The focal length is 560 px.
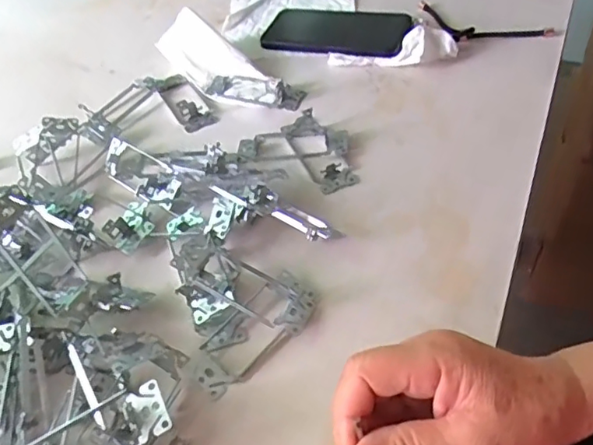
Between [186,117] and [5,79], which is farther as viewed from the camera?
[5,79]

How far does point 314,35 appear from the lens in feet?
2.267

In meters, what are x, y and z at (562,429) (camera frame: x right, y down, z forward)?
(0.139, 0.108, 0.294)

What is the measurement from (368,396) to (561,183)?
74.3cm

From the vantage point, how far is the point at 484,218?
45.7cm

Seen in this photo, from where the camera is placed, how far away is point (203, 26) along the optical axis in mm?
611

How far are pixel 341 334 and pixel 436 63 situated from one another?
347 millimetres

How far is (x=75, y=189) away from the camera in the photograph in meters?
0.507

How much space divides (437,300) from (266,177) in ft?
0.565

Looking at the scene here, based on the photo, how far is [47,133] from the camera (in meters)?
0.536

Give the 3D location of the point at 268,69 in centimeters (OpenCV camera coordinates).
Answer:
(-3.2, -17.5, 64.5)

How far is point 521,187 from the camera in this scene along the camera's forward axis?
0.463m

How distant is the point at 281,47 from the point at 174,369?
0.397m

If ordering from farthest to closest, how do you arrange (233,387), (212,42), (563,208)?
(563,208)
(212,42)
(233,387)

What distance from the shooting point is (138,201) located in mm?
489

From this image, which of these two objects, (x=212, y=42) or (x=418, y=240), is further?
(x=212, y=42)

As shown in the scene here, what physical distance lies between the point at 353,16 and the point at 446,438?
502mm

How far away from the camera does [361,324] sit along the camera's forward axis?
0.397 metres

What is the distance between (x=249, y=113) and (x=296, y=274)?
0.214 m

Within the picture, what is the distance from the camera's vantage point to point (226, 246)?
464 mm

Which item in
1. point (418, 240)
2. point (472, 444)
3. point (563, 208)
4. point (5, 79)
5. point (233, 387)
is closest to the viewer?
point (472, 444)

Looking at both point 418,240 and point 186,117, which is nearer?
point 418,240

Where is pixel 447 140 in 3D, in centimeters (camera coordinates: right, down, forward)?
(14.1, -7.7, 52.8)
